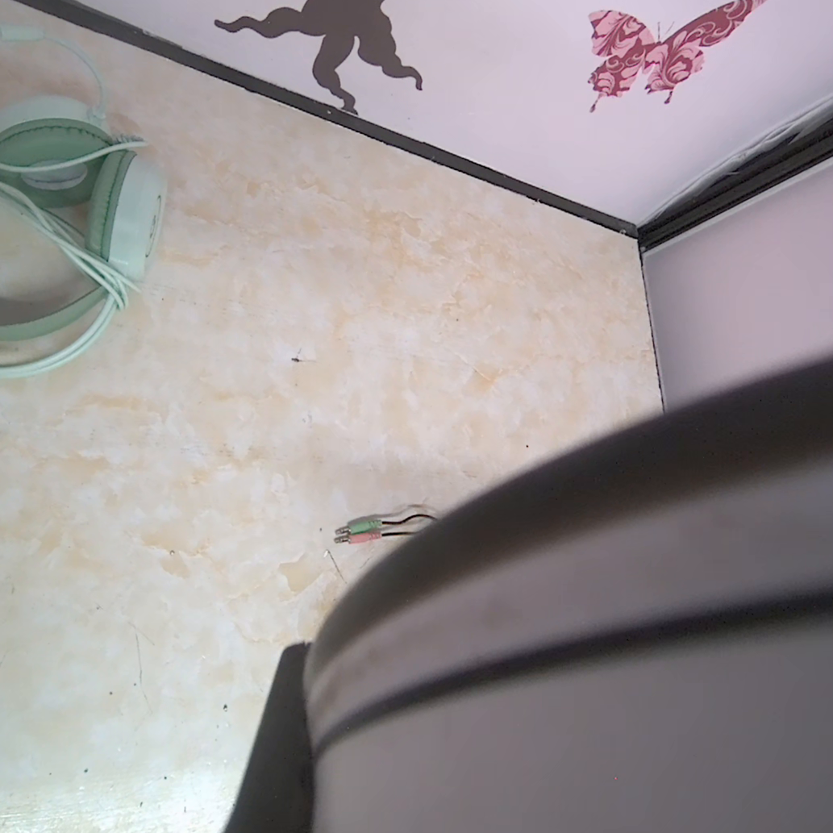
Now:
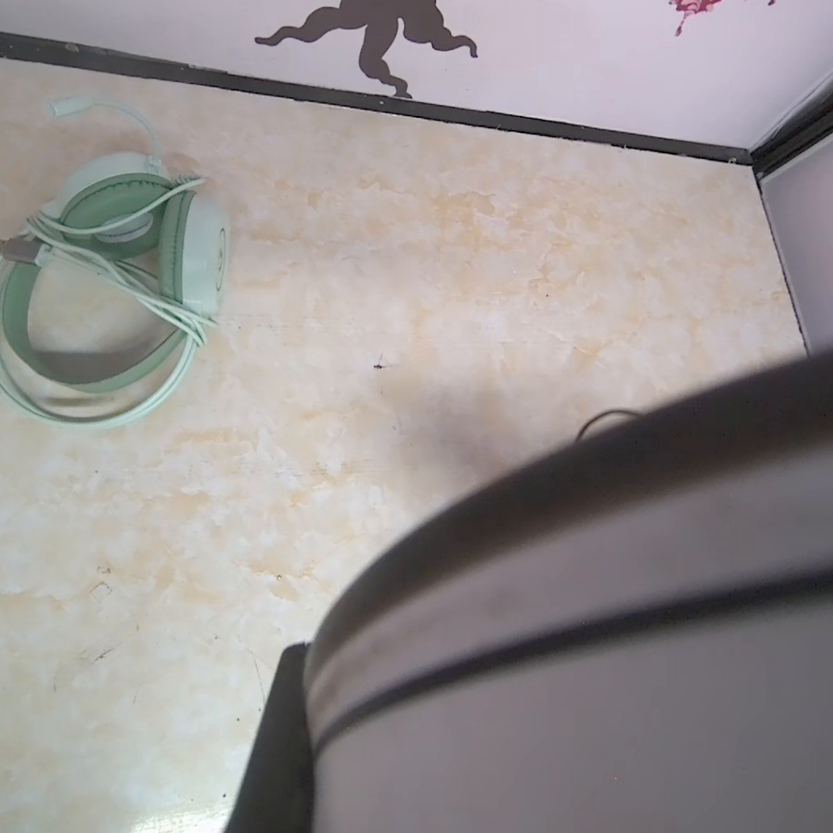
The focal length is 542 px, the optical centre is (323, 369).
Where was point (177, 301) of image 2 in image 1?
[103, 258]
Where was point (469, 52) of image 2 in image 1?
[415, 84]
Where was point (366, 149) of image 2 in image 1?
[309, 152]
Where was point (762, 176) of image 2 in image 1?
[644, 249]
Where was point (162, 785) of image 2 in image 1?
[19, 756]
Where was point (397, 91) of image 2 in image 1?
[344, 104]
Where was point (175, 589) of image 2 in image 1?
[60, 554]
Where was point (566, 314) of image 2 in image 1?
[471, 340]
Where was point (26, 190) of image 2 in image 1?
out of view
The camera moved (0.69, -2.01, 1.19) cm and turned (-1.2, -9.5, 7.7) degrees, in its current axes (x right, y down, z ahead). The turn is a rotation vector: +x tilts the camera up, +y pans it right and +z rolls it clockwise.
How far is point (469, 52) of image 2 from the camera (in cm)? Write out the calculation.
Same point in image 1: (415, 84)
Lens distortion: small, but non-square pixels can throw off triangulation
Depth ≈ 62.7 cm
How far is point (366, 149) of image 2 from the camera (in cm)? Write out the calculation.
Same point in image 1: (309, 152)
Lens distortion: small, but non-square pixels can throw off triangulation
Depth ≈ 61.0 cm
